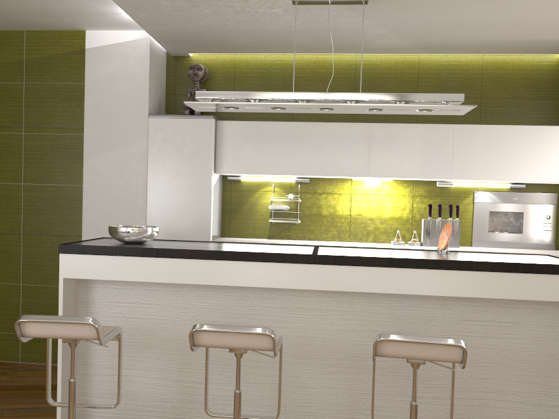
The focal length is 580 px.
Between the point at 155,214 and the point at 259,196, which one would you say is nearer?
the point at 155,214

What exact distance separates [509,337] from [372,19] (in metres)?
2.22

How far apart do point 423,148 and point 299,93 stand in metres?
1.53

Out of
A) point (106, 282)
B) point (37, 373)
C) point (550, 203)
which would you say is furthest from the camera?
point (550, 203)

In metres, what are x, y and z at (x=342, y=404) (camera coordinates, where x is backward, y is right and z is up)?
(-3.39, 0.37, -1.15)

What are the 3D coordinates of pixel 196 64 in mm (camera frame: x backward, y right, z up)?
(-4867, -702, 1218)

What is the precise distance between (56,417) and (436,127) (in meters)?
3.38

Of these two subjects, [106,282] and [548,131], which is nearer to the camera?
[106,282]

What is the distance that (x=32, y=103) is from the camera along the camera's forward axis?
4707 millimetres

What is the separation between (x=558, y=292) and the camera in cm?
308

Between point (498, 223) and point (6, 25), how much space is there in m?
4.31

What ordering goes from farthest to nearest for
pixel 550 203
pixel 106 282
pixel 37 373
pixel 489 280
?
pixel 550 203
pixel 37 373
pixel 106 282
pixel 489 280

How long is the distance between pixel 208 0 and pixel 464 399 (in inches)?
113

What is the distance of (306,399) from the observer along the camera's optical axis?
341 centimetres

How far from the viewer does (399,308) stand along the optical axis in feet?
11.0

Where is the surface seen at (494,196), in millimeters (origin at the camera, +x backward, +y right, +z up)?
(-4855, 1791, 110)

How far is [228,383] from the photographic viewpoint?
3446 millimetres

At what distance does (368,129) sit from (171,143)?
1578 millimetres

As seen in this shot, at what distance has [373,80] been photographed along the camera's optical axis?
4.94m

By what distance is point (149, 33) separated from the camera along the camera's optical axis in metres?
4.40

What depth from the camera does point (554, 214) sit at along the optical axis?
15.8ft

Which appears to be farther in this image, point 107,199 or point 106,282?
point 107,199

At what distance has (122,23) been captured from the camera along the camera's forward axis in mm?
4459
